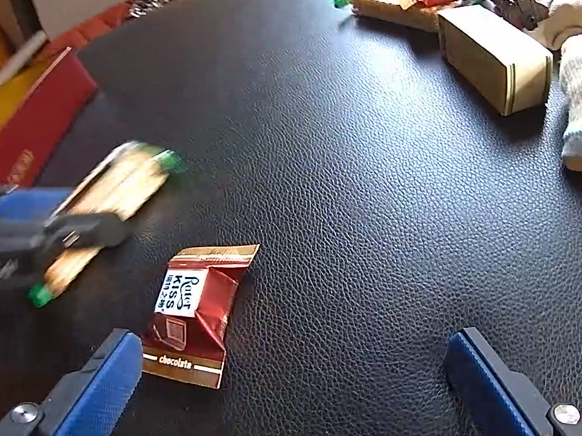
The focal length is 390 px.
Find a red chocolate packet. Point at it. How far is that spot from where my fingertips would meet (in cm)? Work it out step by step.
Where the fingertips would meet: at (294, 328), depth: about 12.9 cm
Red chocolate packet: at (183, 343), depth: about 12.9 cm
Ahead = object depth - fingertip depth = 12.9 - 12.9 = 0.0 cm
Right of the fingertips: about -4.0 cm
Down from the fingertips: about 0.7 cm
Total distance = sqrt(ahead^2 + right^2 + down^2) = sqrt(0.0^2 + (-4.0)^2 + 0.7^2) = 4.1 cm
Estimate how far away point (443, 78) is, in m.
0.197
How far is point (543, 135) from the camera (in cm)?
15.5
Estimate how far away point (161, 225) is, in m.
0.194
